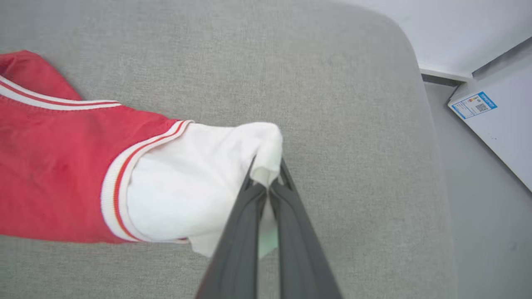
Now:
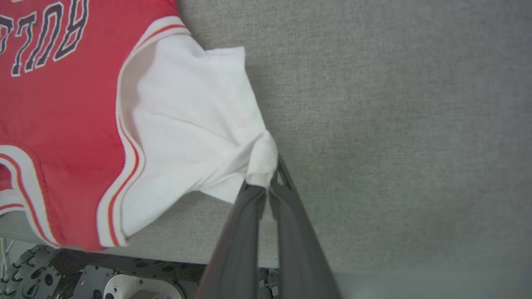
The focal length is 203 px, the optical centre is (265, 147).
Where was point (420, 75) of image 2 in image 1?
[335, 253]
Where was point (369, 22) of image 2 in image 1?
[310, 216]
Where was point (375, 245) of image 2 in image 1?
out of view
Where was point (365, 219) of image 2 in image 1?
out of view
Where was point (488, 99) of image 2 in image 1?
[371, 270]
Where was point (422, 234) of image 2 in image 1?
out of view
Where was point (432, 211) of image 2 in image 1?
out of view
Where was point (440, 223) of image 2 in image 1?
out of view
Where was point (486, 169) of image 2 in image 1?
out of view
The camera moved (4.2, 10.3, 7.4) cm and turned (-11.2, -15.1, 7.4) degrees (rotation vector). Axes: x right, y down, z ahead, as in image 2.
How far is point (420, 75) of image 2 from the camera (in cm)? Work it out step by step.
Same point in image 1: (335, 253)
Lens distortion: small
Corrected for the turn = (335, 253) rotated by (11.2, 15.1, -7.4) degrees = (406, 204)
Parallax in y = 204 - 75 = 129 px
Pixels from centre = 204 - 147 = 57 px
Depth = (focal length * move down - pixels from centre * move ahead) / parallax = (203 * 10.3 - 57 * 7.4) / 129 = (2090.9 - 421.8) / 129 = 1669.1 / 129 = 12.9 cm
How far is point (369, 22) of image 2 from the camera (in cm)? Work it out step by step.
Same point in image 1: (310, 216)
Lens distortion: small
Corrected for the turn = (310, 216) rotated by (11.2, 15.1, -7.4) degrees = (374, 168)
Parallax in y = 168 - 22 = 146 px
Pixels from centre = 168 - 147 = 21 px
Depth = (focal length * move down - pixels from centre * move ahead) / parallax = (203 * 10.3 - 21 * 7.4) / 146 = (2090.9 - 155.4) / 146 = 1935.5 / 146 = 13.3 cm
